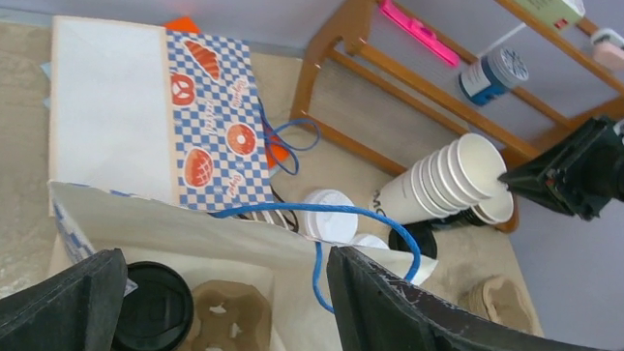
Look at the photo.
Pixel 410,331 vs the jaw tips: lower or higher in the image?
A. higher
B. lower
B
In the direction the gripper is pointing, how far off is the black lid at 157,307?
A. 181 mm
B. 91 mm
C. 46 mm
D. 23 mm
B
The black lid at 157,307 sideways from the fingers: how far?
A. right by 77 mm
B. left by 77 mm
B
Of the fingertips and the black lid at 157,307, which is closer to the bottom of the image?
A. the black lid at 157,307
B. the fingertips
A
